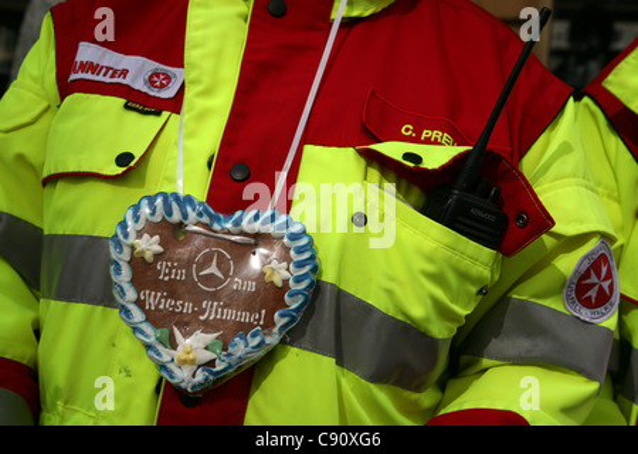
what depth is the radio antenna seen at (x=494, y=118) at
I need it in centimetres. The depth is 81.6 cm.
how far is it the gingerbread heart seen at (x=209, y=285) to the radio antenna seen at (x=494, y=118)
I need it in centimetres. Around 24.2 cm.
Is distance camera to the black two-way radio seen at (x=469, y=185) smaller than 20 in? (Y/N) N
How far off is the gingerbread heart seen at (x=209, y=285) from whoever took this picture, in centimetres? Estimated at 80.2 cm.
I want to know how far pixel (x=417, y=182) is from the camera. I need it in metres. Maybe 0.845 m.
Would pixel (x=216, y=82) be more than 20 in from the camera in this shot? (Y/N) Y
